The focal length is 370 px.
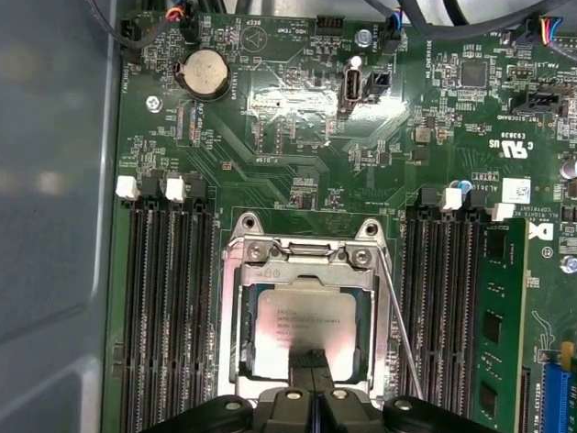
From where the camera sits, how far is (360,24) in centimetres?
16.8

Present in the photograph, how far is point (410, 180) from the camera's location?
0.167 m

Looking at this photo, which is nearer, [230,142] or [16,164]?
[16,164]

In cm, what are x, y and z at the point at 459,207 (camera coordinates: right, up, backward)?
(7.0, 0.4, -15.0)

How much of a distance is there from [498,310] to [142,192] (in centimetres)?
15.2

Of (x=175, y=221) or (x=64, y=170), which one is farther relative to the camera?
(x=175, y=221)

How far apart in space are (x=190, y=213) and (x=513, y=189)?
148 millimetres

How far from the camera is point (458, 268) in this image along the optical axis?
162mm

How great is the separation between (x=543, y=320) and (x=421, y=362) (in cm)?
6.0

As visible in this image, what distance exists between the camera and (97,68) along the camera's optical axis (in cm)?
15.2

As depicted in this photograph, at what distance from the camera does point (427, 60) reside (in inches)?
6.62

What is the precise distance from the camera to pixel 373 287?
160 mm

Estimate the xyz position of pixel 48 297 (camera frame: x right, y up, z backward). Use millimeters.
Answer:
(-85, -29, -127)

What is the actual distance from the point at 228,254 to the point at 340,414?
0.085 m

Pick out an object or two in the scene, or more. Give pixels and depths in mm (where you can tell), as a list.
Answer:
- cpu cover (236, 314): 163 mm
- thin wire locking lever (403, 327)

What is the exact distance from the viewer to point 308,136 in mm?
167

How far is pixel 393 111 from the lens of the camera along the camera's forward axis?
16.8 cm

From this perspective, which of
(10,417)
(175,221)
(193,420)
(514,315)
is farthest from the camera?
(175,221)
